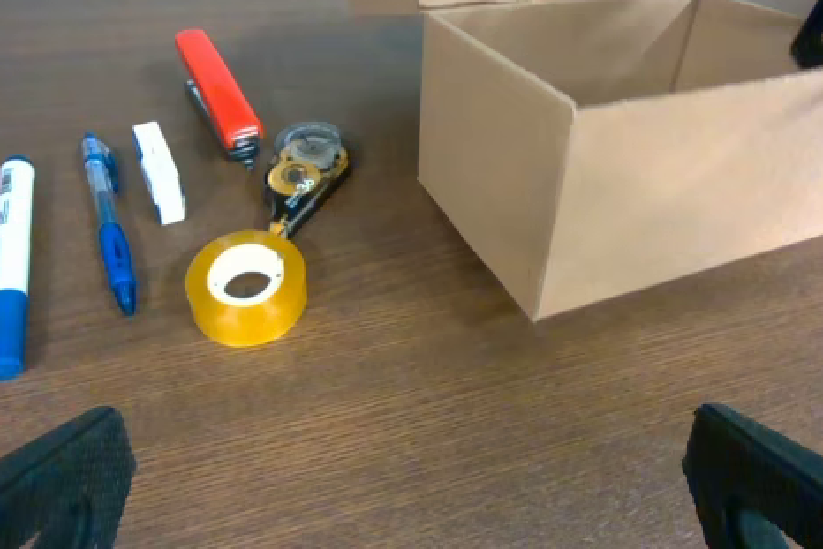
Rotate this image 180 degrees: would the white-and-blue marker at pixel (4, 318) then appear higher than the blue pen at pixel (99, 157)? yes
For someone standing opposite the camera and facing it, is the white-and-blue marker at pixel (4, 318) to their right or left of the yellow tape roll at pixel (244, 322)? right
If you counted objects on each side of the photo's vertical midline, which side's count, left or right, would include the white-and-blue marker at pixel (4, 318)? left
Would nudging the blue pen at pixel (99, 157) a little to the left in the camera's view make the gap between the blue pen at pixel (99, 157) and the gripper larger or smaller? larger
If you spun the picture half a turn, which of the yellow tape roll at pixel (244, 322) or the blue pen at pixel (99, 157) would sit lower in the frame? the blue pen
